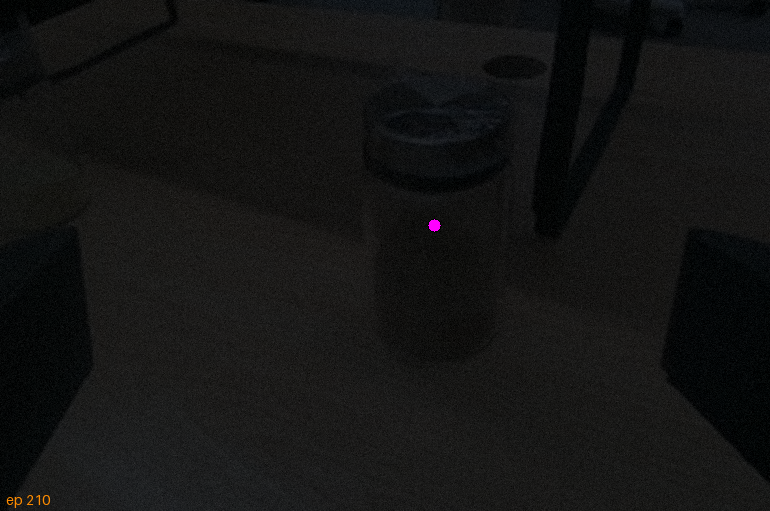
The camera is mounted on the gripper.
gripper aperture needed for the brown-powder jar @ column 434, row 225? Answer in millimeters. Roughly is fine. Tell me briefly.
About 61 mm.

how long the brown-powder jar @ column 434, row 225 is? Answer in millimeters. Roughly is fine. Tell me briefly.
Roughly 128 mm.

